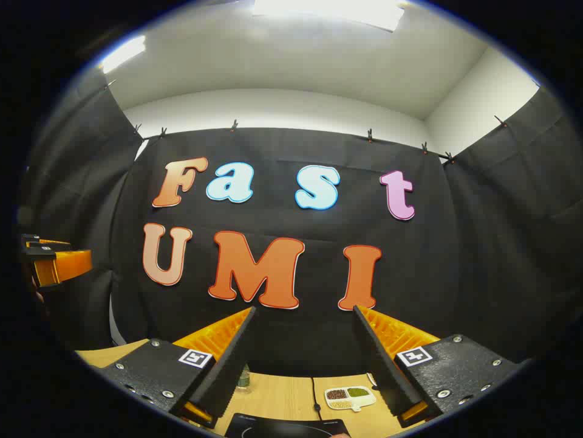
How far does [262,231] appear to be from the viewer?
0.681 metres

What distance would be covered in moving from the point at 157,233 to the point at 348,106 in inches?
80.63

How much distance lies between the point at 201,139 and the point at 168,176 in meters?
0.301

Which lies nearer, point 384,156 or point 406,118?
point 384,156

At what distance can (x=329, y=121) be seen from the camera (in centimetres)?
153.4

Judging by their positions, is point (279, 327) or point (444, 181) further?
point (444, 181)

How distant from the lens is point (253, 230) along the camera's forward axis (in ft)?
2.235

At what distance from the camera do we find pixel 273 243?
2.169 ft

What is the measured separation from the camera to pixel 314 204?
726 millimetres

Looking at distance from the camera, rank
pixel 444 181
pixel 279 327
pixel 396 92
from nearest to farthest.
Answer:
pixel 279 327
pixel 444 181
pixel 396 92

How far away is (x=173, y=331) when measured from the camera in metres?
0.534

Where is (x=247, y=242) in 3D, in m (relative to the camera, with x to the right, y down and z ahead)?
(-0.155, 0.092, 0.663)

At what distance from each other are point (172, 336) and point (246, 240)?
1.839 feet

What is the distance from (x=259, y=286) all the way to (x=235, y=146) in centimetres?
73.3

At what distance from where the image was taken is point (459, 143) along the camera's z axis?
1115mm

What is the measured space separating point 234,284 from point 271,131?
2.732ft

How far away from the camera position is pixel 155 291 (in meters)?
0.588

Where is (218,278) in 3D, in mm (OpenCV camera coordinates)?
(-254, 230, 612)

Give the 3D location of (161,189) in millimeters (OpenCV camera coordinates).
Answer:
(-619, -161, 765)

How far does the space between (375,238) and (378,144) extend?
57.7 cm

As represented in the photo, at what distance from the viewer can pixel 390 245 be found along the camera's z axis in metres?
0.666

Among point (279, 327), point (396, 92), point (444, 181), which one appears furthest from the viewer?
point (396, 92)

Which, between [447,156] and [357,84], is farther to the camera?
[357,84]
